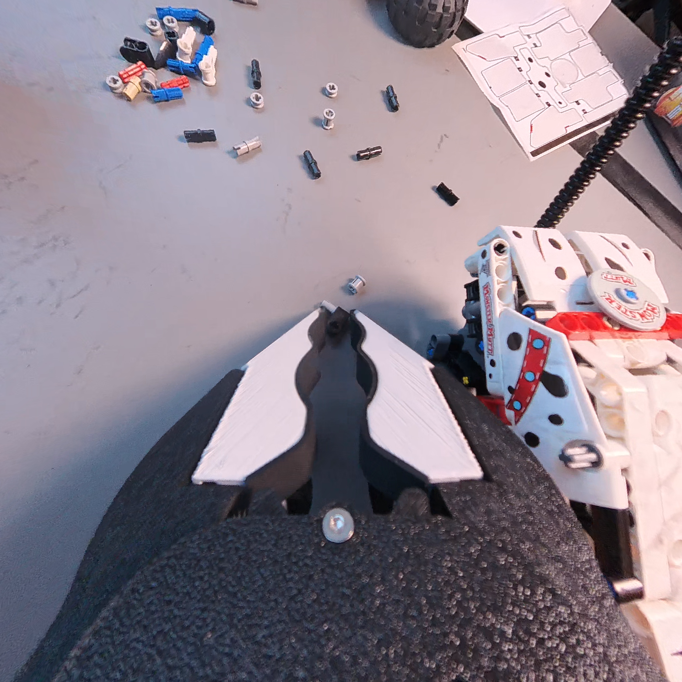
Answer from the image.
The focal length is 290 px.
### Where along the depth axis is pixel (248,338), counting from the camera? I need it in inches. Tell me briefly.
It's roughly 5.8 inches from the lens.

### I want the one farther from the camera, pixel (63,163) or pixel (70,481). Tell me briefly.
My answer is pixel (63,163).

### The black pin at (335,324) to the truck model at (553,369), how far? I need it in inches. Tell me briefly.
About 3.8 inches.

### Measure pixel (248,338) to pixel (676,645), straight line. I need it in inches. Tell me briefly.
That's roughly 6.7 inches.

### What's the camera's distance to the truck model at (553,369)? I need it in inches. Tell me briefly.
3.2 inches from the camera.

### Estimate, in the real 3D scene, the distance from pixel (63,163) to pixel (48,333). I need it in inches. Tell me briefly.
3.5 inches or so.

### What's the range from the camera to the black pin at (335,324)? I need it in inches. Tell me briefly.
Roughly 6.0 inches from the viewpoint.

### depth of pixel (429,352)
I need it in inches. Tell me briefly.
Around 6.3 inches.

